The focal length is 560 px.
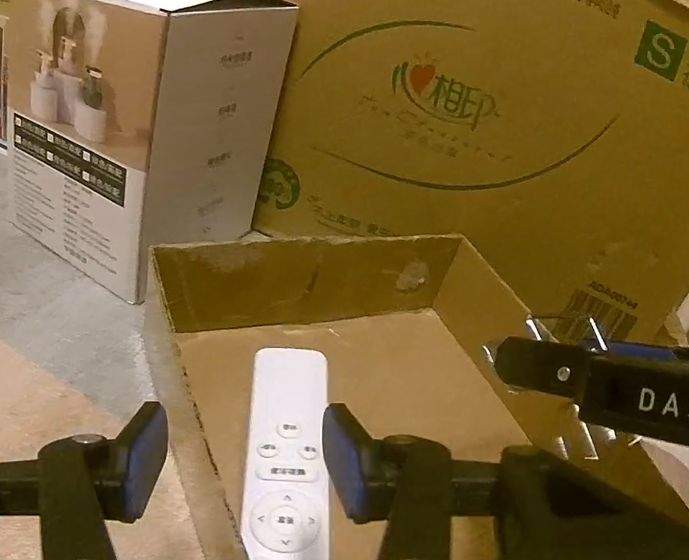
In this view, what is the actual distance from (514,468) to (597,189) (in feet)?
0.93

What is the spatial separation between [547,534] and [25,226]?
1.236 feet

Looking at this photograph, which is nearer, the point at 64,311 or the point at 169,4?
the point at 169,4

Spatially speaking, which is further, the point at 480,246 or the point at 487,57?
the point at 480,246

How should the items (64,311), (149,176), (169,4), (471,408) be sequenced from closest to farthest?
1. (169,4)
2. (149,176)
3. (64,311)
4. (471,408)

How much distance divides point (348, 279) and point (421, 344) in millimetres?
70

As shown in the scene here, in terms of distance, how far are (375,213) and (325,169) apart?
4.6 cm

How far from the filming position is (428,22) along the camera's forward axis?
0.32 m

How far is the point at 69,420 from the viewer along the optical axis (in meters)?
0.25

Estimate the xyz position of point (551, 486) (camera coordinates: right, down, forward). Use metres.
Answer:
(0.037, 0.035, 0.088)

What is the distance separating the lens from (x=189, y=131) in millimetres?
290

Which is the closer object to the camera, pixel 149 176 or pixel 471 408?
pixel 149 176

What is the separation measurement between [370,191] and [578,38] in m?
0.18

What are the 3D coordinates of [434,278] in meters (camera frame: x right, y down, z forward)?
(0.063, -0.001, 0.386)

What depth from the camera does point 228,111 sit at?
1.041ft

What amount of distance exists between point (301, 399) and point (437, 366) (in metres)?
0.12

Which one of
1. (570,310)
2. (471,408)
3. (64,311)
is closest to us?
(64,311)

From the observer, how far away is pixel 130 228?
0.29 metres

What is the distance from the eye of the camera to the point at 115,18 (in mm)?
237

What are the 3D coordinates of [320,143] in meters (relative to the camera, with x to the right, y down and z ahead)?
(-0.015, -0.095, 0.382)

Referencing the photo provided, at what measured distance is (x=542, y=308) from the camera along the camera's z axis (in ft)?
1.24

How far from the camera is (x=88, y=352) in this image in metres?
0.28

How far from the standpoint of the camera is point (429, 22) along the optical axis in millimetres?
316
